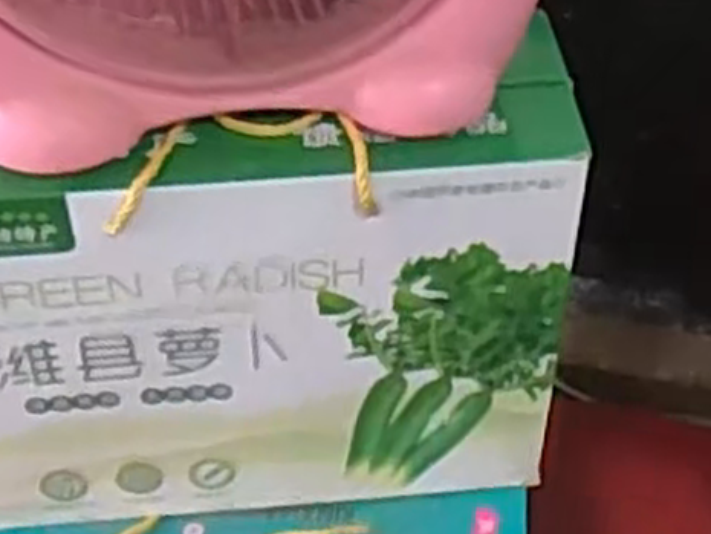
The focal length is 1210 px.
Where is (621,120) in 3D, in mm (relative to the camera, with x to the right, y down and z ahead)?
(210, -115, 934)

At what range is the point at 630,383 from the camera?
1.00 metres

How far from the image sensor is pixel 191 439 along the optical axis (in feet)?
2.40

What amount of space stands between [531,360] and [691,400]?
1.143 feet

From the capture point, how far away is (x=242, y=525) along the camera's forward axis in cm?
77.5

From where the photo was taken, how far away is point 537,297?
67.4 centimetres

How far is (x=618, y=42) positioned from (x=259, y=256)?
1.344 ft

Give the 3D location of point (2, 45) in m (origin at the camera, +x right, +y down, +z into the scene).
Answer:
(-0.160, -0.101, 0.567)

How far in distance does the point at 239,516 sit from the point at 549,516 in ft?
0.92

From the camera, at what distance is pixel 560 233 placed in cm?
64.4

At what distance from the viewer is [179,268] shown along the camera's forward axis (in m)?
0.63

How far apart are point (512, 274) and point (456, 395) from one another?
0.10 m

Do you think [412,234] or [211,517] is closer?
[412,234]

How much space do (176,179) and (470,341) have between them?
201 millimetres

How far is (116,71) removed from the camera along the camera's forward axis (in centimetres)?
59.5

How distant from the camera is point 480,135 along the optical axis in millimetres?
629

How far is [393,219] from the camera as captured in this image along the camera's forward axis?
0.62 metres

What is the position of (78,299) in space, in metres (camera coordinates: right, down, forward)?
(-0.141, 0.017, 0.640)

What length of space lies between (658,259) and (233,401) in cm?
44.9
